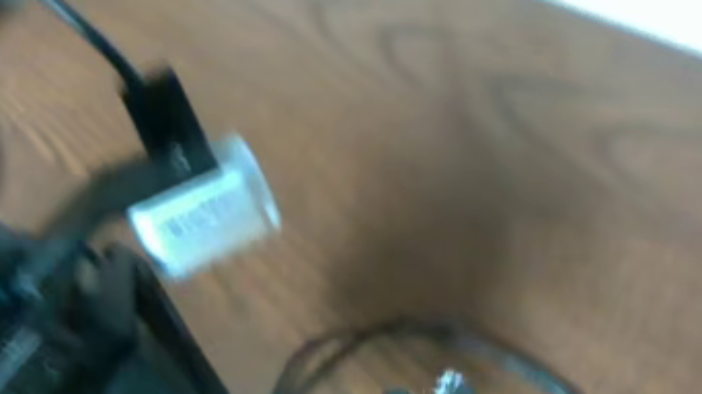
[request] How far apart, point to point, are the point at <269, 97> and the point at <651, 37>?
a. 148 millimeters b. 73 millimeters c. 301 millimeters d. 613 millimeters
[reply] c.
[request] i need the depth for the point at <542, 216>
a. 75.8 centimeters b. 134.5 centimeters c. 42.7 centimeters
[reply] c.
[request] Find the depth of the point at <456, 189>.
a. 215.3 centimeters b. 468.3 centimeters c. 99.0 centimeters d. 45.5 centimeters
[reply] d.
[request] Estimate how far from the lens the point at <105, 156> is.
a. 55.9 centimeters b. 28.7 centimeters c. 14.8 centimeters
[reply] a.
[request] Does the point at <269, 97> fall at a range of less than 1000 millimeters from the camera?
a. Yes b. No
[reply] a.
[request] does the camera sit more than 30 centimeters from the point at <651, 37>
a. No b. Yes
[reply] b.
